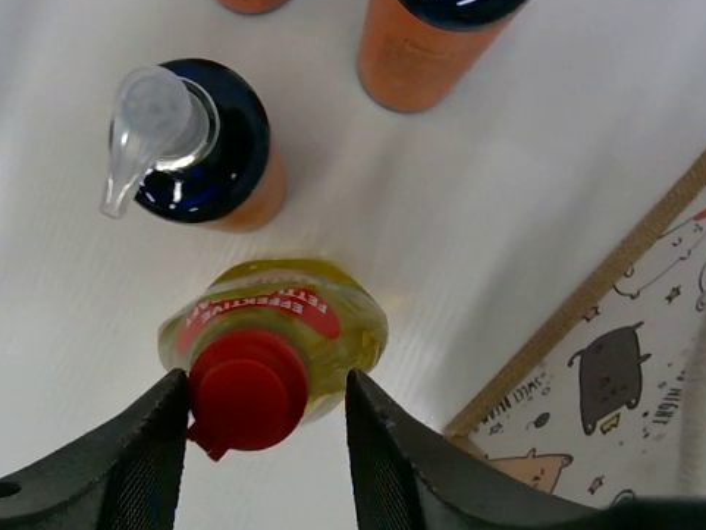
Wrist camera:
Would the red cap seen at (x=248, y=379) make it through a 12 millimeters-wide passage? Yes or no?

No.

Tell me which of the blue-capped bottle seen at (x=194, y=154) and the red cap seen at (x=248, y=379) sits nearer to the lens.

The red cap.

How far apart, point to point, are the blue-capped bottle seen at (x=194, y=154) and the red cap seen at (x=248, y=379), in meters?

0.072 meters.

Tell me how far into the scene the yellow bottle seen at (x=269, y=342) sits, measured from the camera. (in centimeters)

13.9 centimeters.

